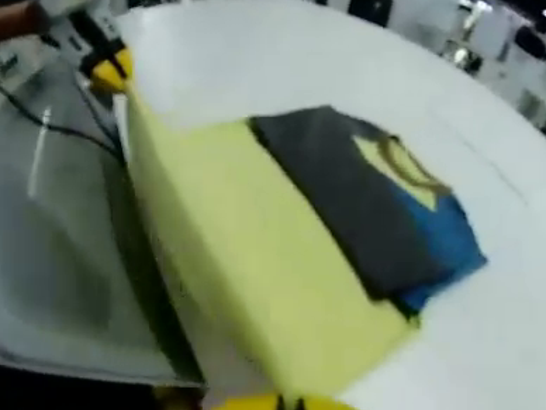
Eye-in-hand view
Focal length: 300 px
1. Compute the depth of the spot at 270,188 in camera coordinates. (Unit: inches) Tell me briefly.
Estimated at 12.8 inches.
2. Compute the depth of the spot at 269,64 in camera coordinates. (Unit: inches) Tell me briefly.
Estimated at 23.8 inches.
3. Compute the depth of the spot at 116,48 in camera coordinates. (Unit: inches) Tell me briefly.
Estimated at 10.6 inches.
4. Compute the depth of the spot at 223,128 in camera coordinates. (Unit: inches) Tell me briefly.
Estimated at 15.8 inches.
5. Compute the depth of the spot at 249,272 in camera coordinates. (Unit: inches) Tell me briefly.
Estimated at 9.8 inches.
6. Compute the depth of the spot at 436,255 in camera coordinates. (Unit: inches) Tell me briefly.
Estimated at 11.0 inches.
